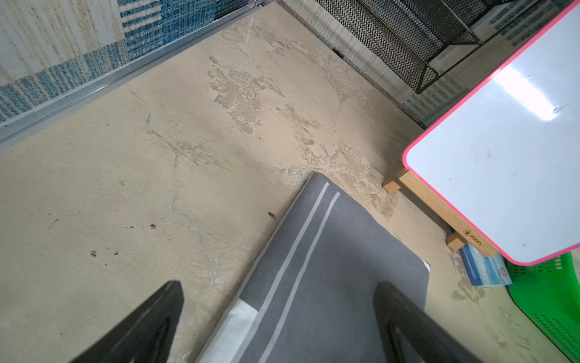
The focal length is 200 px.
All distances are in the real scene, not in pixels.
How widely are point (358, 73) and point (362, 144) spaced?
20.8 cm

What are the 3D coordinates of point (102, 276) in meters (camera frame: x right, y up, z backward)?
(-0.156, -0.083, -0.178)

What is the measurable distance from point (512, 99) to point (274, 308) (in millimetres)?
373

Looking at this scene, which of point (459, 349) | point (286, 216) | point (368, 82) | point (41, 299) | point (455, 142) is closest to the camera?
point (459, 349)

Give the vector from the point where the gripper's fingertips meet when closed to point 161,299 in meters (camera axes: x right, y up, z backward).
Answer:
(-0.046, 0.006, 0.016)

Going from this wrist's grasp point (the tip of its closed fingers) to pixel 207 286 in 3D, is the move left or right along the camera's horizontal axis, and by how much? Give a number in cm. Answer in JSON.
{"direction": "left", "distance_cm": 7.4}

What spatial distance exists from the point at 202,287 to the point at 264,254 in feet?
0.225

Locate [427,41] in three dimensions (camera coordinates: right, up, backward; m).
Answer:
(0.317, 0.271, -0.437)

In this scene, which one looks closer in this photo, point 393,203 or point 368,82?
point 393,203

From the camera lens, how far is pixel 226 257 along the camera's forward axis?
0.727 ft

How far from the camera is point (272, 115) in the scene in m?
0.332

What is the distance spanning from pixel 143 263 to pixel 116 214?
0.175 feet

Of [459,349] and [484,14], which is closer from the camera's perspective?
[459,349]

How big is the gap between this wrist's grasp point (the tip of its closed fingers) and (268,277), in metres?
0.131

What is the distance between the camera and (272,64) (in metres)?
0.385

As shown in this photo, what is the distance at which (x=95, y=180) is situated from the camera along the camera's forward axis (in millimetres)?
204

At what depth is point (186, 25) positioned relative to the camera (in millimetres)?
373

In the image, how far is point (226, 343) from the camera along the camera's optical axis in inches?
7.10

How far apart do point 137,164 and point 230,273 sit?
0.496 ft

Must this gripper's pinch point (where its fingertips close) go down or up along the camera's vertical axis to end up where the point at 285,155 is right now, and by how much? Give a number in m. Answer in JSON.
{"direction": "up", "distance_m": 0.080}

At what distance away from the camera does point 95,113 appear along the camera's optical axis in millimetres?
230

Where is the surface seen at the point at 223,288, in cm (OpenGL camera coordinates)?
(-5.9, -10.8, -21.0)

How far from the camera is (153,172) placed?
22.8cm

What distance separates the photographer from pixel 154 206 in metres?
0.215

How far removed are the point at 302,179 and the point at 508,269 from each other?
0.446 meters

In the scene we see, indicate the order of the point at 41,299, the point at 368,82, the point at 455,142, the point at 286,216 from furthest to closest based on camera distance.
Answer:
the point at 368,82
the point at 455,142
the point at 286,216
the point at 41,299

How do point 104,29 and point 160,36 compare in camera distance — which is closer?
point 104,29
